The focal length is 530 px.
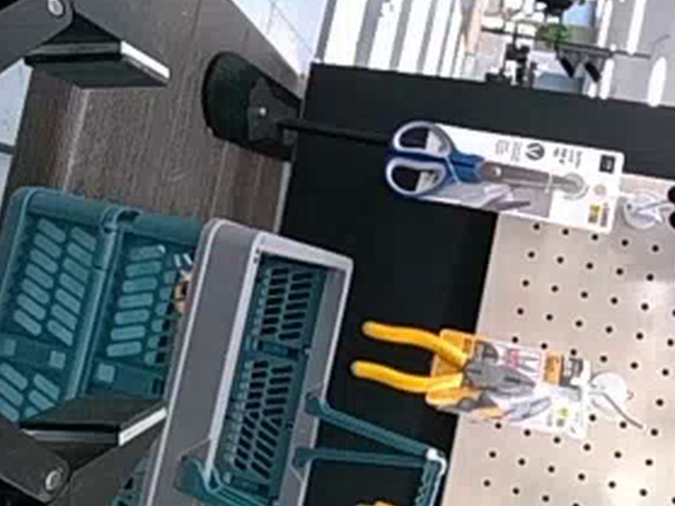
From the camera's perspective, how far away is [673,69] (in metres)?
2.739

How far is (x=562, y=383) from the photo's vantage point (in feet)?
1.414

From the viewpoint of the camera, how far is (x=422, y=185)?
0.476m

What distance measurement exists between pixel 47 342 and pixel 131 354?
52mm

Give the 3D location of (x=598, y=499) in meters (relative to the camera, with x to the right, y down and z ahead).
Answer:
(0.251, 0.238, 0.477)

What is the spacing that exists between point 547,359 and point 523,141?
19.5 centimetres

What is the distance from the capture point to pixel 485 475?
1.673 ft

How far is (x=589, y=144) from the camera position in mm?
544

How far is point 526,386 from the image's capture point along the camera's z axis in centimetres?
43.2

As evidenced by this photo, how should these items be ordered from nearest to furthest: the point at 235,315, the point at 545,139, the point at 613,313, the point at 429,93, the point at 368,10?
the point at 235,315 < the point at 613,313 < the point at 545,139 < the point at 429,93 < the point at 368,10

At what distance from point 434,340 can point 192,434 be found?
23.7 cm

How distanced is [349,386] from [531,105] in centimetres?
38.8

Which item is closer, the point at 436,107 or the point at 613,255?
the point at 613,255

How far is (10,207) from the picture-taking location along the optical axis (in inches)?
13.19

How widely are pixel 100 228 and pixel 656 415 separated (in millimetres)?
492

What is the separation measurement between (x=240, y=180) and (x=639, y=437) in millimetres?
476

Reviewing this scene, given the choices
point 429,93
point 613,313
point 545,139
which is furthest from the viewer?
point 429,93

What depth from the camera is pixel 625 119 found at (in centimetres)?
53.4

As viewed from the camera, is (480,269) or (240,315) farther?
(480,269)

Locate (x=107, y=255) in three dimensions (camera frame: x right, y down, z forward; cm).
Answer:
(-12.5, 0.1, 30.5)

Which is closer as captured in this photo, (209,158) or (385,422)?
(209,158)

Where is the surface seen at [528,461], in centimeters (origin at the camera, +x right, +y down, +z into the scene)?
(18.8, 20.6, 49.8)

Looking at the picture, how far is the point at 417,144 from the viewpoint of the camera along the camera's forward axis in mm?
543
